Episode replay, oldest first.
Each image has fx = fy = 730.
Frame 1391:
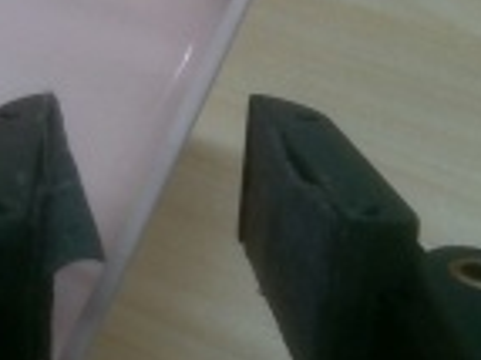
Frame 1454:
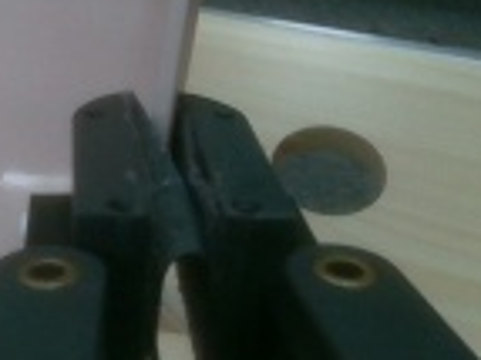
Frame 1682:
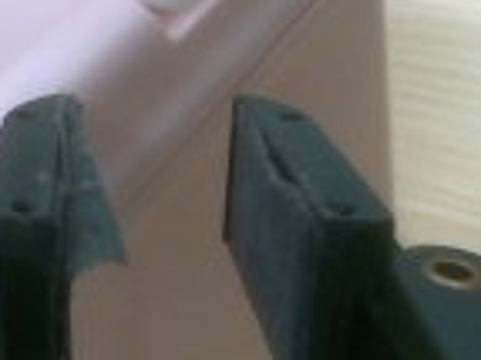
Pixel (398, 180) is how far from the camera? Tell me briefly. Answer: Looks like 28.8 cm.
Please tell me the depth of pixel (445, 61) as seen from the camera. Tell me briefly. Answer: Estimated at 32.4 cm.
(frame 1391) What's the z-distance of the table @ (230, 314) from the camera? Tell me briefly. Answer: It's 20.2 cm away.
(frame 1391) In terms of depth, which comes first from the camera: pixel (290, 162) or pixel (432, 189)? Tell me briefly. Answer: Should be pixel (290, 162).
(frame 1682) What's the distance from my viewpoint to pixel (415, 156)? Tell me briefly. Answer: I'd say 29.3 cm.
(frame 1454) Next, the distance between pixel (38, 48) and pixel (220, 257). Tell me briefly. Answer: That's roughly 9.1 cm.
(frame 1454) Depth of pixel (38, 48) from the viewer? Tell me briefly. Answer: Pixel (38, 48) sits about 14.9 cm away.
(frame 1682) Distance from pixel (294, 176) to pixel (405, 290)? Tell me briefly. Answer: ~1.9 cm
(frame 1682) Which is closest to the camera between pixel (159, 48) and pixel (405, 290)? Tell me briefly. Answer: pixel (405, 290)
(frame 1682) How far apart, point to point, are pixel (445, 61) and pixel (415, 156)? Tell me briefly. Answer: It's about 5.4 cm.
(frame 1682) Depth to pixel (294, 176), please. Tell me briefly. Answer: 8.6 cm or so.
